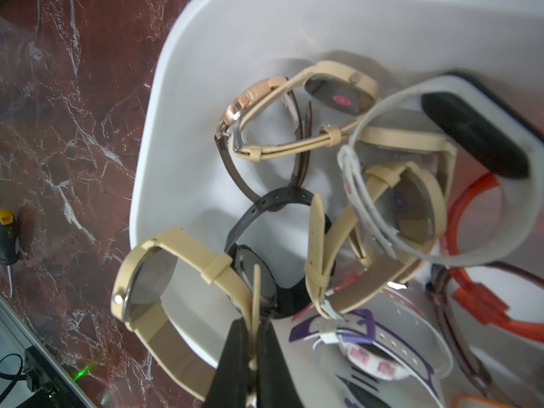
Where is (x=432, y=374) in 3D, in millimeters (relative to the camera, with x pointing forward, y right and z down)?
(119, 76, 76)

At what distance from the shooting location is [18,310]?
36.5 centimetres

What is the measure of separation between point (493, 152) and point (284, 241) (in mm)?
108

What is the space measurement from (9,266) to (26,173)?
0.522 ft

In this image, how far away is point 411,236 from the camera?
0.388 ft

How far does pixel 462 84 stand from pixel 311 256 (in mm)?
85

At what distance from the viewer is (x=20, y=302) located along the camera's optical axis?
14.03 inches

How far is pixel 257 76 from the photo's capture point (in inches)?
5.11

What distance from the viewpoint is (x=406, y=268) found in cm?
11.6

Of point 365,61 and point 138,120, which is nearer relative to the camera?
point 365,61

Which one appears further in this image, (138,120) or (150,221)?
(138,120)

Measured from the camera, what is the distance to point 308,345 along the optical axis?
14.2 cm

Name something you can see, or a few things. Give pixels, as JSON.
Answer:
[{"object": "watch", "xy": [140, 282]}]

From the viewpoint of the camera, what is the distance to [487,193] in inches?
4.75

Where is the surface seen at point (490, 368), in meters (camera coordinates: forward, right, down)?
(0.132, 0.112, 0.079)

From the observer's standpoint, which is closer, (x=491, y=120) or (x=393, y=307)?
(x=491, y=120)

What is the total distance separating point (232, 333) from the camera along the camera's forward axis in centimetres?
8.6

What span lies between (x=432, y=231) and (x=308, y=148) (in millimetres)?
63
